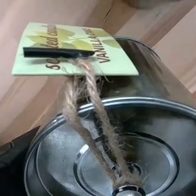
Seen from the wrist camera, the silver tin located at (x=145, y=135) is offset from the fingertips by 0.3 inches right.
